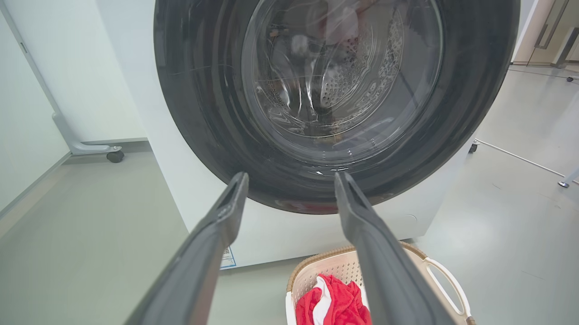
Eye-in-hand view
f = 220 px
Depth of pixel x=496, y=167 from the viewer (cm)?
99.5
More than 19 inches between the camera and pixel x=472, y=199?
yes
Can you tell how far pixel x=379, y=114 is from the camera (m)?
0.402
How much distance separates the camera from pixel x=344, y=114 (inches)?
15.8
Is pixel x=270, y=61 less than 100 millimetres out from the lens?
no
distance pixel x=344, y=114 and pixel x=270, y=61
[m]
0.163
